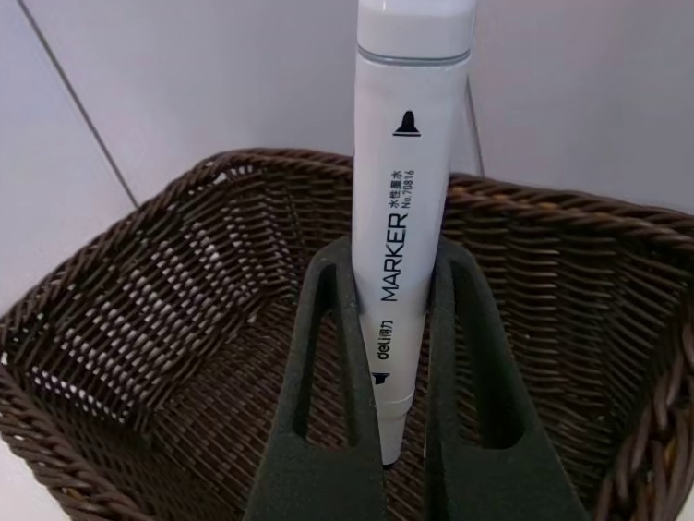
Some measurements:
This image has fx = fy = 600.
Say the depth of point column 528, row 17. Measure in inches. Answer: 8.1 inches.
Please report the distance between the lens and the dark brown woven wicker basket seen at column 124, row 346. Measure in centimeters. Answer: 33.4 centimeters or so.
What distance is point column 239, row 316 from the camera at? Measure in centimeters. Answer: About 37.8 centimeters from the camera.
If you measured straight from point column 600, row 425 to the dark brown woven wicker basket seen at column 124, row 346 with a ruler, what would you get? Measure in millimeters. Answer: roughly 249 millimeters
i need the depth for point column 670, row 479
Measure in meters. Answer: 0.142 meters from the camera.
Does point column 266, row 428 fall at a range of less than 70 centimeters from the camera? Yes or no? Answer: Yes.
